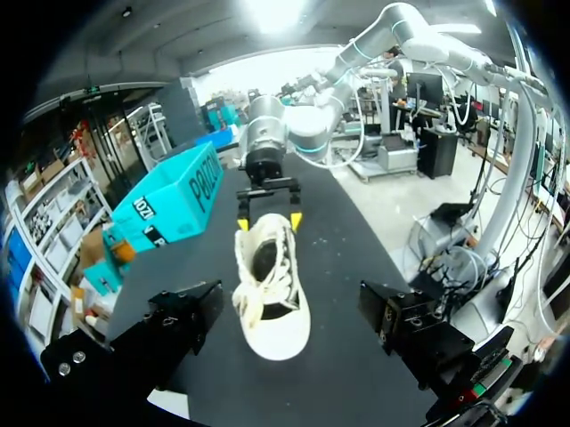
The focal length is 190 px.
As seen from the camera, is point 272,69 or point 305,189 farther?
point 272,69

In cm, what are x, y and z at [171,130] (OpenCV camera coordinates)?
(-116.2, -86.8, 142.2)

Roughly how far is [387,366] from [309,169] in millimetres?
593

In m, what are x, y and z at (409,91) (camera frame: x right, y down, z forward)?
(1.395, -1.504, 1.496)

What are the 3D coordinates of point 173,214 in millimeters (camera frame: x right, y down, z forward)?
(-295, -11, 409)

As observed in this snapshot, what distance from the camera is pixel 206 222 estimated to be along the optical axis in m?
0.49

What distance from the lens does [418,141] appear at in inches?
67.13

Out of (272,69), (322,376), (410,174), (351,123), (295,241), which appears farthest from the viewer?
(272,69)

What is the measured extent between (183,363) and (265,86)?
5.42 meters

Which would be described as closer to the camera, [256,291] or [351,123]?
[256,291]

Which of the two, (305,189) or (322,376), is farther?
(305,189)

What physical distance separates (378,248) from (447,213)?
2.702ft

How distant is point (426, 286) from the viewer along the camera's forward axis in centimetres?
77.3

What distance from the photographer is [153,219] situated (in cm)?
40.3

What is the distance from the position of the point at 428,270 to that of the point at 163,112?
244.6cm

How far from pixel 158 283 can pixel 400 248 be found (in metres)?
1.21

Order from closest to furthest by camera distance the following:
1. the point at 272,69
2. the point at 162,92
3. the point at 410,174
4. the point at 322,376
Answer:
the point at 322,376
the point at 162,92
the point at 410,174
the point at 272,69

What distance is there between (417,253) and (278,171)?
1.01 meters

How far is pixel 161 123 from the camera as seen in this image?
2750 millimetres

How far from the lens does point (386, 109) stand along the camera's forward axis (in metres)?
1.68

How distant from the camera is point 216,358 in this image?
0.21 m

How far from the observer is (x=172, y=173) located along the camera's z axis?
71.6 centimetres

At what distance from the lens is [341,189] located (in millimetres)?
500
